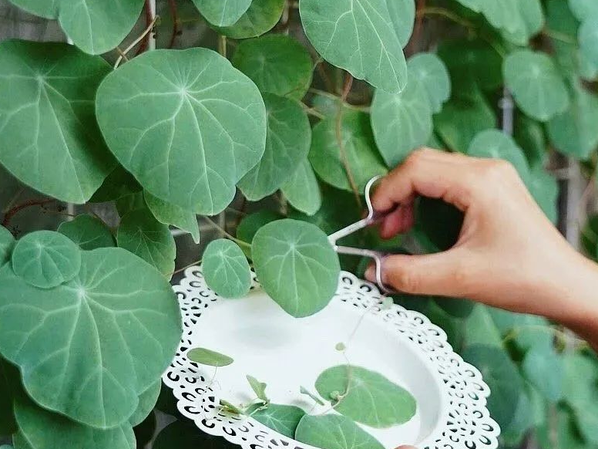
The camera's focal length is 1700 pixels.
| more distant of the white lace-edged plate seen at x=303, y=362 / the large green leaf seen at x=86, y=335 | the white lace-edged plate |
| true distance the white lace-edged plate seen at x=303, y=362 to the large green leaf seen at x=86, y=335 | 0.185 metres |
